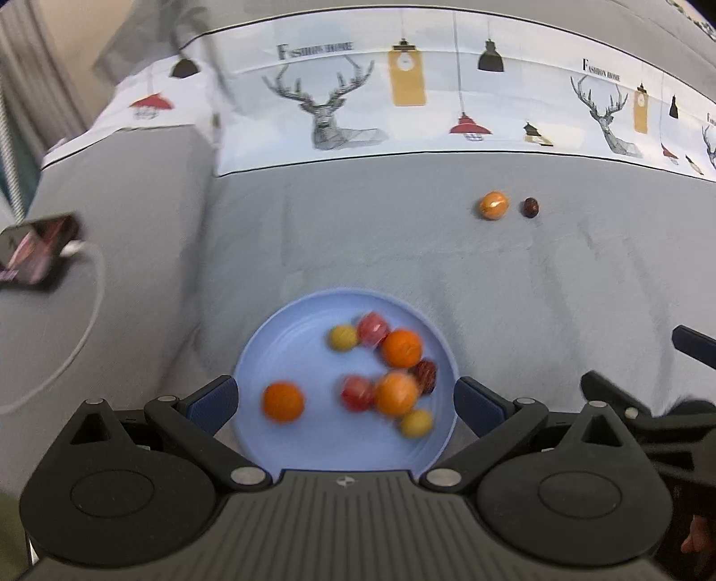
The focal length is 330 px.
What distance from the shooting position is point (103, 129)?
12.10 inches

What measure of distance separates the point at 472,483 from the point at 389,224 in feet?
1.217

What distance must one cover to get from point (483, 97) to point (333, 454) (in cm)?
61.9

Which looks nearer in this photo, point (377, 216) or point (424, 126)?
point (377, 216)

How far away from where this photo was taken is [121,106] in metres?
0.334

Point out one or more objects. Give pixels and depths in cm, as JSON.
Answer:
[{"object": "blue plate", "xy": [287, 331], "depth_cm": 31.8}]

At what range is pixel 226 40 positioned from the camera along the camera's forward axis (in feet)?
1.333

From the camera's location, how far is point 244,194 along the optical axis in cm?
44.8

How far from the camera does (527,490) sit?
0.166ft

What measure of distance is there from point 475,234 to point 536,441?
0.347 metres

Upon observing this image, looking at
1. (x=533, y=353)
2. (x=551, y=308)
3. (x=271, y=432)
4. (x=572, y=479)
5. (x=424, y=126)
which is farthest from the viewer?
(x=424, y=126)

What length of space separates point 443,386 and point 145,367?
0.252 meters

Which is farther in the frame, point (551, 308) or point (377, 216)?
point (377, 216)

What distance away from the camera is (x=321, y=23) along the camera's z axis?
0.412 m

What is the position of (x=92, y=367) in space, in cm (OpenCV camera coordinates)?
(-18.6, 5.0, 18.4)

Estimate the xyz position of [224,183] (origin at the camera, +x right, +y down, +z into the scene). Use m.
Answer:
(-0.190, -0.176, 0.462)

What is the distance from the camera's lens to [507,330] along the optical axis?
317 mm

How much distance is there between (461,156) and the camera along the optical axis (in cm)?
47.1
